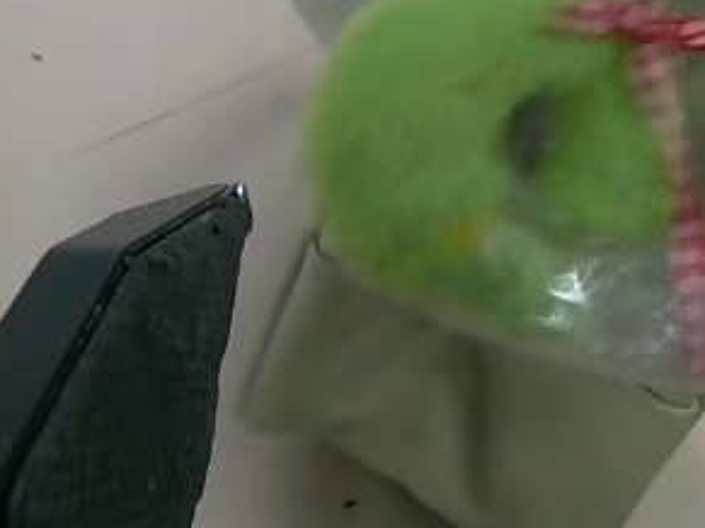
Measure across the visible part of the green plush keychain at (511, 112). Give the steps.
Actual span ≈ 5.6 cm
Opposite edges: (309, 132), (678, 97)
Span in the image = √((678 − 309)² + (132 − 97)²) = 371 px
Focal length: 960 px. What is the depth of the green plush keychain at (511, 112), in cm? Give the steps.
Distance = focal length × actual span / span in the image = 960 × 5.6 / 371 = 14.5 cm
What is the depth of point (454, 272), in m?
0.140
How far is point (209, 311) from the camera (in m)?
0.091
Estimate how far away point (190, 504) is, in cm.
8.4
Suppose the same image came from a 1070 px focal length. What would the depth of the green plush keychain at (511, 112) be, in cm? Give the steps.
Distance = focal length × actual span / span in the image = 1070 × 5.6 / 371 = 16.2 cm
